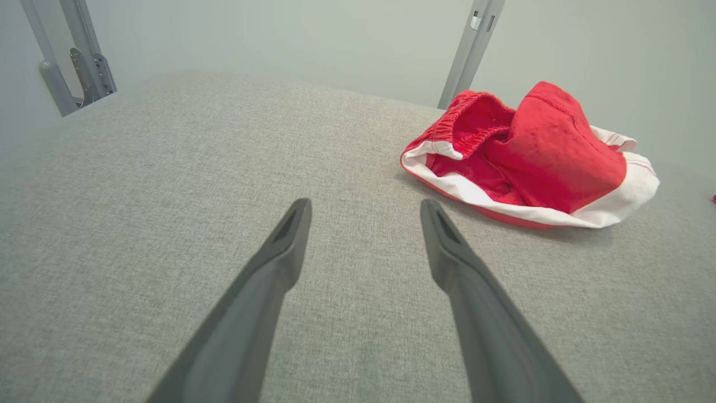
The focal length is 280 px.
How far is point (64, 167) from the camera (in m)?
0.20
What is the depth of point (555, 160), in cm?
21.4
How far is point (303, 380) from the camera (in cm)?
13.4
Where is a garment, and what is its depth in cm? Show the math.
Pixel: (545, 171)
Opposite edges: (448, 107), (622, 218)
Apparent span = √((622 − 448)² + (218 − 107)²) = 206 px
Physical span ≈ 16.6 cm
Distance from the camera = focal length × physical span ÷ apparent span = 280 × 16.6 ÷ 206 = 22.6 cm
